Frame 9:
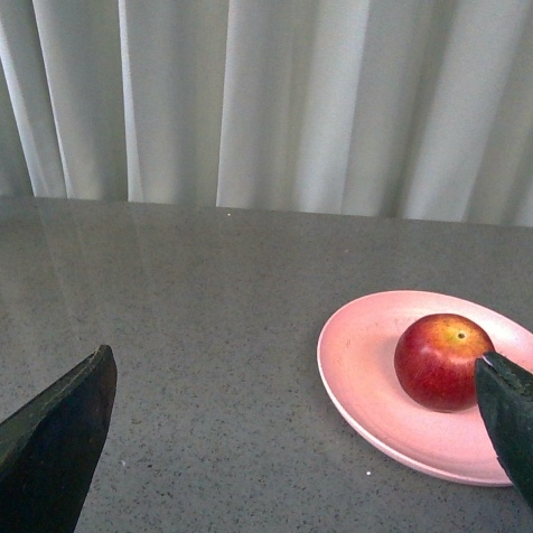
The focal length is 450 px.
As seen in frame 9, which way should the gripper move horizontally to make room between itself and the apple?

left

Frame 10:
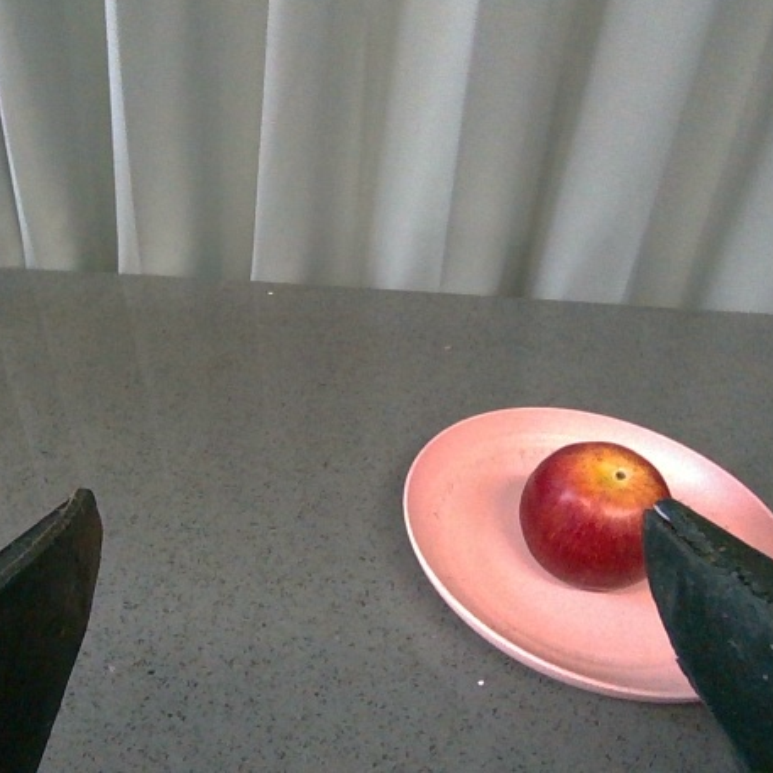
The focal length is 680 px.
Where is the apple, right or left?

right

